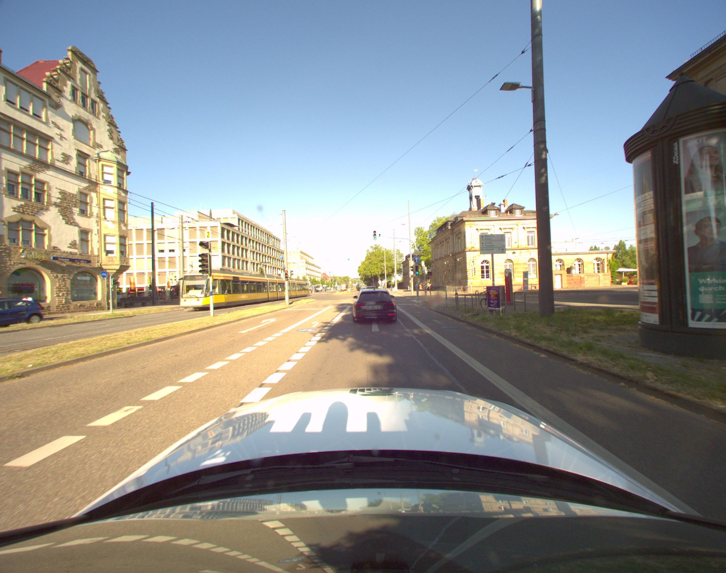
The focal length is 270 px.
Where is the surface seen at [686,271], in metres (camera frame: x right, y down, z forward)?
(5.75, -0.23, 4.91)

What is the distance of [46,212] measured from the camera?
74.3 ft

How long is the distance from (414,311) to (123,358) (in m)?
12.6

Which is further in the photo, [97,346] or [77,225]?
[77,225]

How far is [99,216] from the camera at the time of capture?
2704 cm

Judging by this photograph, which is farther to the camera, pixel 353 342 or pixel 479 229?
pixel 479 229

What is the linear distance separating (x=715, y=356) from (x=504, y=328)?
3.97 m

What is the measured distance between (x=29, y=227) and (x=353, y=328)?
29.6 meters

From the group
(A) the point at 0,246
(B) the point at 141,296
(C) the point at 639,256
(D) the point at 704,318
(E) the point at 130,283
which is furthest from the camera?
(B) the point at 141,296

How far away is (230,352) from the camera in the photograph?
21.3 ft

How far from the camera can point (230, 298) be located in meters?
23.9

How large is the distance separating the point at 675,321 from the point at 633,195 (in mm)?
2640

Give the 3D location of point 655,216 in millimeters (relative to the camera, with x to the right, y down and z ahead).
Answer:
(5585, -1315, 5278)

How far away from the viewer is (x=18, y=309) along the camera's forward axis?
1410cm

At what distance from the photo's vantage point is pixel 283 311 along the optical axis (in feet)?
58.7

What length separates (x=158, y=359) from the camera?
593 centimetres

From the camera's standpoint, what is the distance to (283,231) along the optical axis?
81.5ft

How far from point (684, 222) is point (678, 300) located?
143cm

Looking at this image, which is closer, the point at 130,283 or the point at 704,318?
the point at 704,318

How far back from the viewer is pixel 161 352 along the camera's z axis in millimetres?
6639

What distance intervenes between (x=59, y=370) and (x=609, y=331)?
12.5 metres

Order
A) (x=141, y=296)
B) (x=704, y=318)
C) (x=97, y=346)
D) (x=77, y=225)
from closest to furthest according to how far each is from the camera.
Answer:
(x=704, y=318), (x=97, y=346), (x=77, y=225), (x=141, y=296)

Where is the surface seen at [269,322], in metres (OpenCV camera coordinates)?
(-4.38, 1.65, 12.06)
